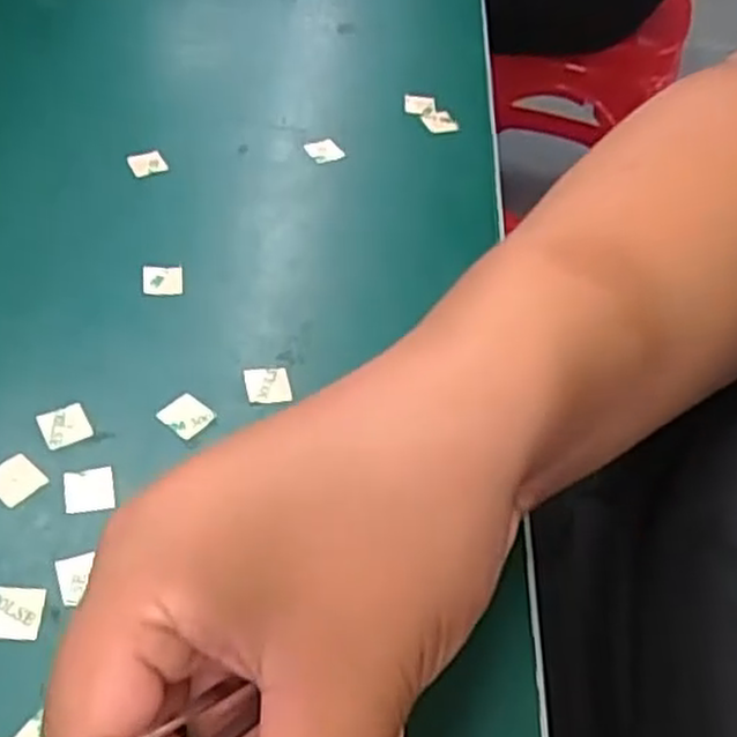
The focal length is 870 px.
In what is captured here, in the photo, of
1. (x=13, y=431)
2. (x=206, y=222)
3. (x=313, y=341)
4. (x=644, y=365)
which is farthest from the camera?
(x=206, y=222)

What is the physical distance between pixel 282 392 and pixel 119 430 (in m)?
0.059

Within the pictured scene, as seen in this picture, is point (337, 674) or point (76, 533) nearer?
point (337, 674)

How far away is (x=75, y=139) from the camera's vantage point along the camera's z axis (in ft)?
1.278

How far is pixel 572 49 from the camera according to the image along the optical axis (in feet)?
3.926

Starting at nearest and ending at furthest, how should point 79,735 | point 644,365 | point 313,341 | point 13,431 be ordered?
1. point 79,735
2. point 644,365
3. point 13,431
4. point 313,341

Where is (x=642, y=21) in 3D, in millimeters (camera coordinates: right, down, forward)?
(357, -457, 1182)

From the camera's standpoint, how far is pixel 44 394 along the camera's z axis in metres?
0.294

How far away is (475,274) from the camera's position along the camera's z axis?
252mm

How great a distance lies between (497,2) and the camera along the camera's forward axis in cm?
109.9

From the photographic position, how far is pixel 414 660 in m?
0.180

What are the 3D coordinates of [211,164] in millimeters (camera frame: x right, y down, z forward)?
(-73, -94, 394)

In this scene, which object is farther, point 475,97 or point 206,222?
point 475,97

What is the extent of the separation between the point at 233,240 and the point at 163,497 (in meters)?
0.188

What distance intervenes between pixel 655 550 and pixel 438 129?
0.228 meters

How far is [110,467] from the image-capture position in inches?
10.92

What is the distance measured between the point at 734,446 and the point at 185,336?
0.622 ft

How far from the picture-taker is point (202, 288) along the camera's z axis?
34.0cm

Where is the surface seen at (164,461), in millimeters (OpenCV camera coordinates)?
(-68, 31, 284)

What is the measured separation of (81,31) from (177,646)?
15.40 inches

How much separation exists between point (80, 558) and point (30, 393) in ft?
0.228

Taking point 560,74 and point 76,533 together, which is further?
point 560,74

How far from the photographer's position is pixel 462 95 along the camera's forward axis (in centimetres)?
45.3
